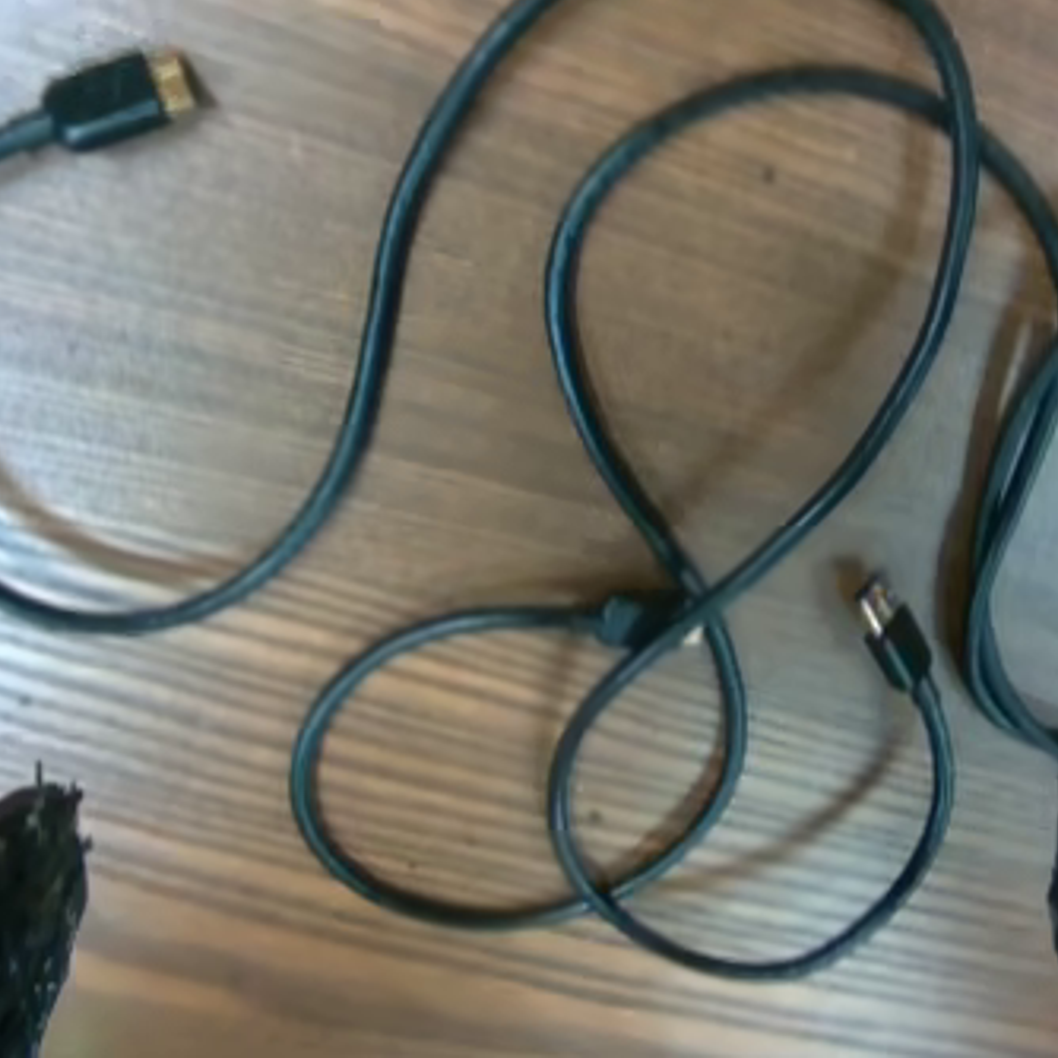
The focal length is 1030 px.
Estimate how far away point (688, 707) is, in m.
0.283
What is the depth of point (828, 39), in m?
0.221
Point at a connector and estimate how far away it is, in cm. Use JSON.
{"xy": [121, 96], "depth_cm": 19.9}
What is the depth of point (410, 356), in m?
0.235
